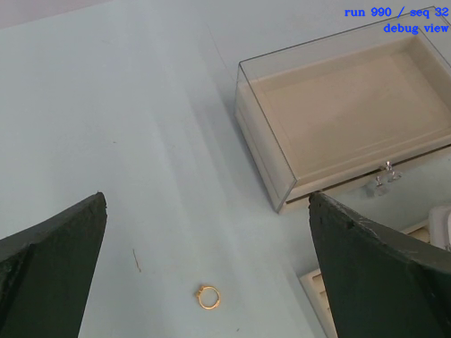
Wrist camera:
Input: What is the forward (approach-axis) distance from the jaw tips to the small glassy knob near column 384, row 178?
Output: 0.136 metres along the approach axis.
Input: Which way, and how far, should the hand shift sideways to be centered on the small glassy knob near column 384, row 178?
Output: Looks like 0.186 metres right.
